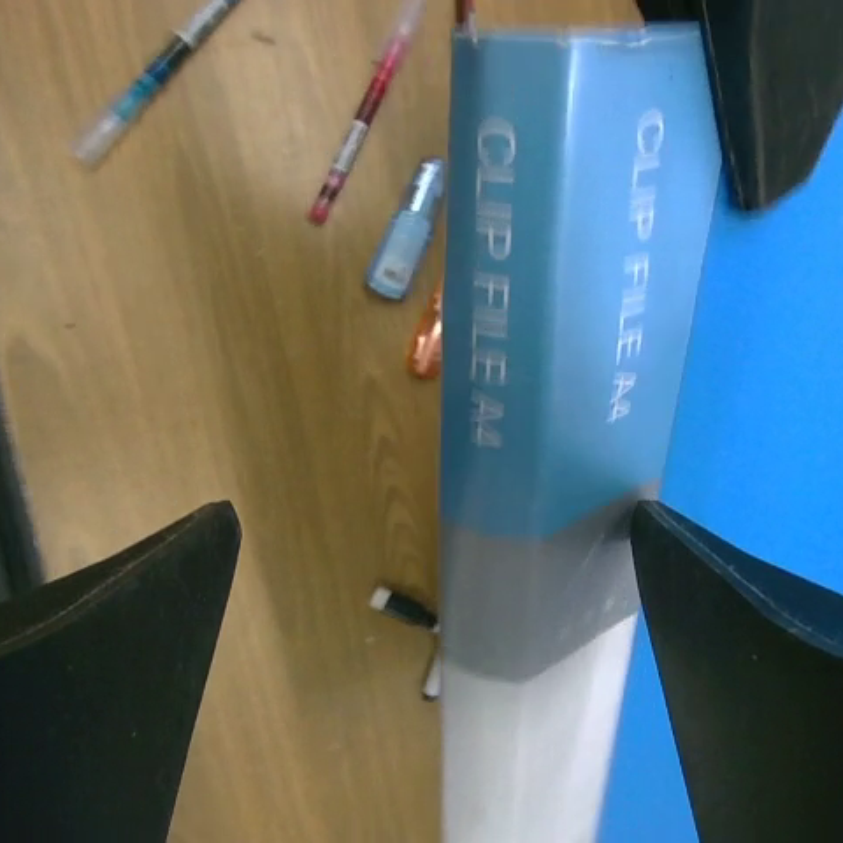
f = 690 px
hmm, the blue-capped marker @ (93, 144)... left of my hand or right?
Left.

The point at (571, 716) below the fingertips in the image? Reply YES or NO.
YES.

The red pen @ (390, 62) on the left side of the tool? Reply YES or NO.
YES

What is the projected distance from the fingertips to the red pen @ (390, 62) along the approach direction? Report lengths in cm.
33.1 cm in the pointing direction.

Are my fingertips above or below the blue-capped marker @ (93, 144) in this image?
The fingertips appear below the blue-capped marker @ (93, 144) in the image.

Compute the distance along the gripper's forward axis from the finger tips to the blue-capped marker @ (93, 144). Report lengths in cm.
Around 25.4 cm to go.

